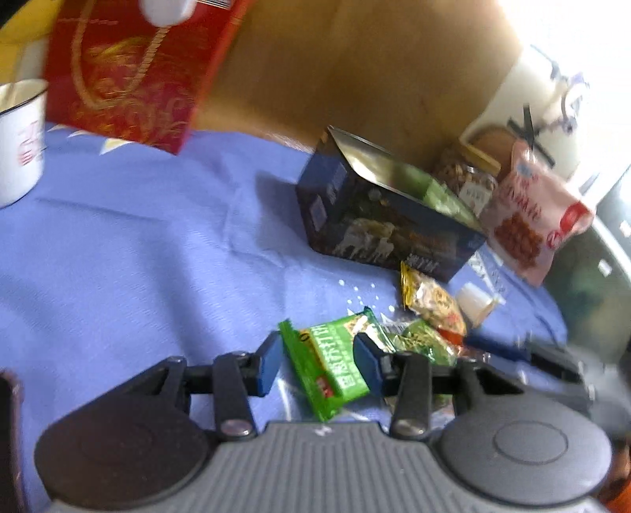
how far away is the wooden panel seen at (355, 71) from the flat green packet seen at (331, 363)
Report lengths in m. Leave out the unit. 0.388
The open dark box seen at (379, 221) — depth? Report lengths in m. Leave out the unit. 0.258
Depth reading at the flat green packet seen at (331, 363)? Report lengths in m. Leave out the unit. 0.160
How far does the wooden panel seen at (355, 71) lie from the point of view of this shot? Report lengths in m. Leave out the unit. 0.348
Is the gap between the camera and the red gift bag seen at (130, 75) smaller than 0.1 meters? Nope.
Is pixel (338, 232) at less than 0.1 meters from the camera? Nope.
